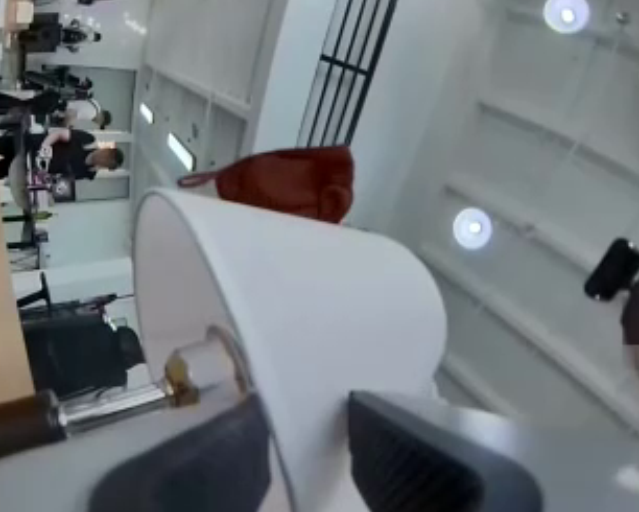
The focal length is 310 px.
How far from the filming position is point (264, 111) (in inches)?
99.01

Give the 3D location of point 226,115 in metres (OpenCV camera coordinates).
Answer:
(-1.012, -1.545, 3.165)

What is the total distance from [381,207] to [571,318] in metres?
3.000

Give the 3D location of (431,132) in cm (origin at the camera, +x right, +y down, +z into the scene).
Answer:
(165.2, -178.9, 429.4)

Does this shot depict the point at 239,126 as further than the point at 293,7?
Yes

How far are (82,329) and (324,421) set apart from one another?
6.908 feet

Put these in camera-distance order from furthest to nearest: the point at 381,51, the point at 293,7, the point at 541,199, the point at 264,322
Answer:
the point at 541,199 → the point at 381,51 → the point at 293,7 → the point at 264,322

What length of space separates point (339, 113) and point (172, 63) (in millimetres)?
3205

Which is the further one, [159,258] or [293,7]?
[293,7]

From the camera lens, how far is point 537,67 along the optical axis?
3321 millimetres

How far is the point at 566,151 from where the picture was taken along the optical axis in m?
3.291

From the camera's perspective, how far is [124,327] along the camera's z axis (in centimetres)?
175.4

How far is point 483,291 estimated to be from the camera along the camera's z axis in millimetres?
4230

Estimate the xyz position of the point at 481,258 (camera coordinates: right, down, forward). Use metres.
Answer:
(2.322, 0.043, 4.272)

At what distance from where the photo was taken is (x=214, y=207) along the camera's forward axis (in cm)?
11.8

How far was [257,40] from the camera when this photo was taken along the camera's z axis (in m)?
2.642

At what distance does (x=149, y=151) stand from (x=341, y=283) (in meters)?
6.324

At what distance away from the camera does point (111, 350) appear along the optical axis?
1.619 m

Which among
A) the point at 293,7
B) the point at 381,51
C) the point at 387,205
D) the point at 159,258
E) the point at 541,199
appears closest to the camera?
the point at 159,258

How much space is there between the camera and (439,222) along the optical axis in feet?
15.419

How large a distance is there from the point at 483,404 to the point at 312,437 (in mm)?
5278

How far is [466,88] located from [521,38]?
1067 mm

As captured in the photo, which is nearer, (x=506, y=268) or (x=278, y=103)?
(x=278, y=103)
